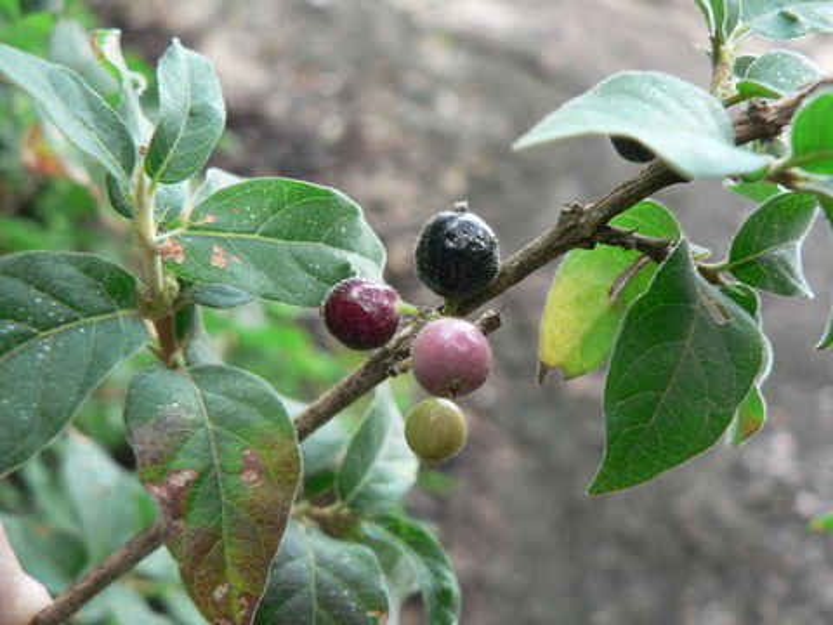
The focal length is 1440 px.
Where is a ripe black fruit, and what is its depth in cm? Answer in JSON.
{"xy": [457, 254], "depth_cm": 14.3}
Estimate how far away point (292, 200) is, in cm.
14.3
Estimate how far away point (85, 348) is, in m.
0.136
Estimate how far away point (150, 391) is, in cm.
14.1
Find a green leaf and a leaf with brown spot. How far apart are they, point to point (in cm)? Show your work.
Green leaf: pixel (653, 124), depth ≈ 12.1 cm
Leaf with brown spot: pixel (278, 240), depth ≈ 14.3 cm
Difference in the image plane ≈ 3.5 cm
Depth difference = 14.3 - 12.1 = 2.2 cm
Total distance = sqrt(difference in the image plane^2 + depth difference^2) = sqrt(3.5^2 + 2.2^2) = 4.1 cm
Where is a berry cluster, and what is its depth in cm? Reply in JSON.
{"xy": [441, 339], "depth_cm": 13.5}
